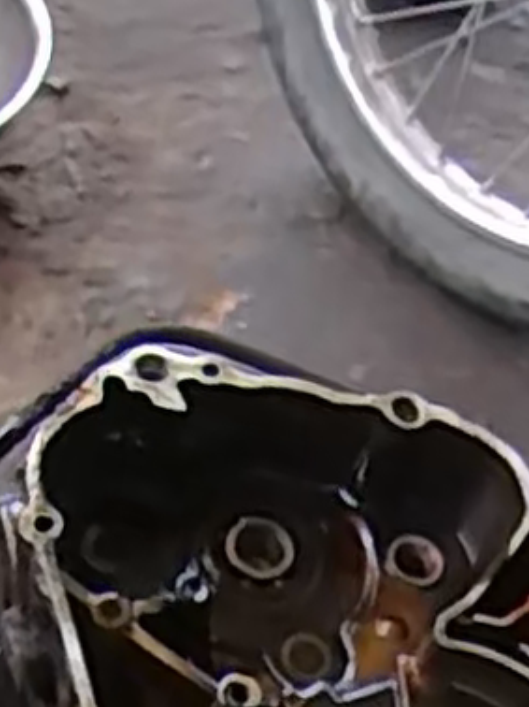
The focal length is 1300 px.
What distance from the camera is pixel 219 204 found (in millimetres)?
911

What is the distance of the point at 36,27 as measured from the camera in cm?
91.0

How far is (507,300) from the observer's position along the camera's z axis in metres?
0.813

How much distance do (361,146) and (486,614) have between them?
0.521 meters

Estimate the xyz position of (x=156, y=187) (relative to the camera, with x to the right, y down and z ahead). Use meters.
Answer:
(-0.076, -0.114, 0.911)

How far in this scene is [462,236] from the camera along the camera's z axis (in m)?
0.846

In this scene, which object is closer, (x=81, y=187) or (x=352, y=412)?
(x=352, y=412)

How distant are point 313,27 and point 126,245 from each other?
18.8cm

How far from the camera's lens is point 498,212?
84.5 centimetres

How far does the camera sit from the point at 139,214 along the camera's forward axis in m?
0.895

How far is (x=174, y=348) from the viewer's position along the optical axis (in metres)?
0.447

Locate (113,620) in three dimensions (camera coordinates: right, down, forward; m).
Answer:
(-0.048, 0.085, 0.408)

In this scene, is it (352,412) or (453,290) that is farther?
(453,290)

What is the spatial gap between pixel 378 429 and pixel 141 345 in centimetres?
8.7

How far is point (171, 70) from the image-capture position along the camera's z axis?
1013 mm

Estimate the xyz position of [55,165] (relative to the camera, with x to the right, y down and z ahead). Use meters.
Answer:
(-0.147, -0.132, 0.919)

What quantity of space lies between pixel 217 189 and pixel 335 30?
13.0cm

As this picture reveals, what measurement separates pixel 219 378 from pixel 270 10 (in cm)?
51.8

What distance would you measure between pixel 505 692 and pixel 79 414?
163mm

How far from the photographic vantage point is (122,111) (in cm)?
96.2
